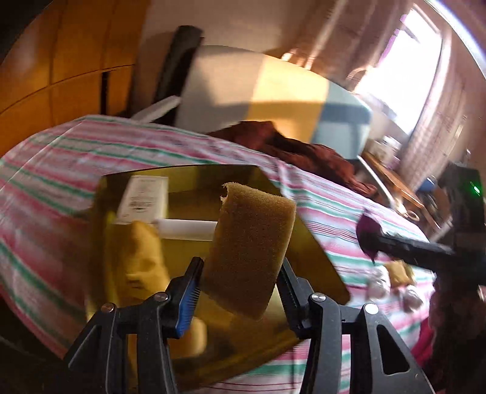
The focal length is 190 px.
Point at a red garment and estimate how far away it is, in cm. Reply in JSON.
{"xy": [321, 160], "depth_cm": 60.2}
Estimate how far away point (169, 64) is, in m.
0.773
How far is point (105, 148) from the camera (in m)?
0.349
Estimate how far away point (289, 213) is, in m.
0.099
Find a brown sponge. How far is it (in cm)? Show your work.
Position in the image: (255, 222)
Edges: (212, 242), (282, 260)
Size in the image = sqrt((282 - 212)^2 + (260 - 242)^2) = 72 px
True size: about 3.9 cm
Distance = focal length * true size / size in the image = 190 * 3.9 / 72 = 10.3 cm
